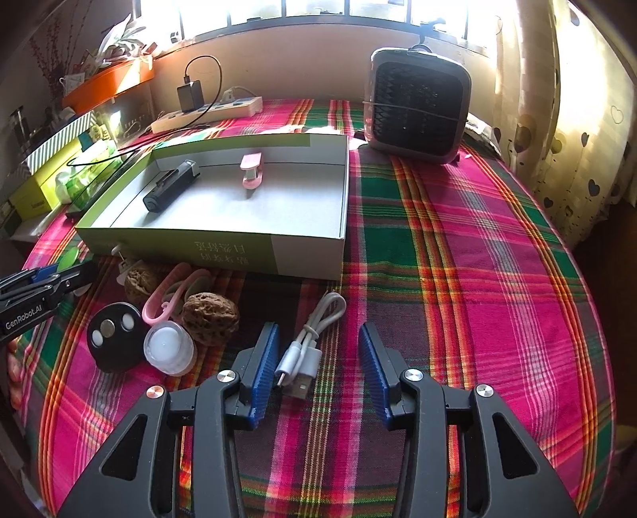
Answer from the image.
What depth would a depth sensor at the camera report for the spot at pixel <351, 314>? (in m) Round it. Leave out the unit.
0.14
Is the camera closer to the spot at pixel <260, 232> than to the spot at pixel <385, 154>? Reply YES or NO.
YES
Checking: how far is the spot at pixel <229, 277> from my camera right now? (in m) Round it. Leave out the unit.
0.15
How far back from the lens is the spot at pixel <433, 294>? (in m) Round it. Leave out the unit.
0.14
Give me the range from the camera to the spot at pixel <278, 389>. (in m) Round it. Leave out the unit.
0.11
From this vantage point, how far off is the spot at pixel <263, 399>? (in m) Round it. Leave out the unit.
0.08
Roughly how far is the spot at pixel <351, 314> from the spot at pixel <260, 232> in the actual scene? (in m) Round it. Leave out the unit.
0.07
